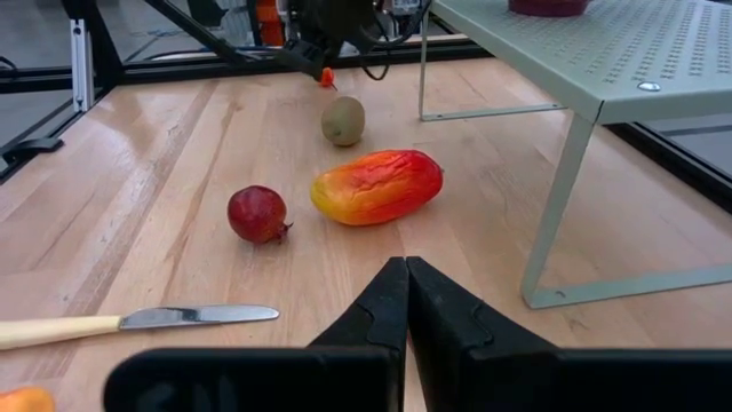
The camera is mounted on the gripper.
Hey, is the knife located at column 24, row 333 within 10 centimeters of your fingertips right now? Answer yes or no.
no
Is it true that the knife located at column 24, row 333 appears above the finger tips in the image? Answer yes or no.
no
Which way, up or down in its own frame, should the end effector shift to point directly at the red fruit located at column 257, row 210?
down
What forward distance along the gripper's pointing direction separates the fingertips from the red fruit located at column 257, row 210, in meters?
0.187 meters
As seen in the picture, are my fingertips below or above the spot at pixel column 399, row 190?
below
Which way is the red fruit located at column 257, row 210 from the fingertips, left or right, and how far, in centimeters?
left 10.2 centimeters
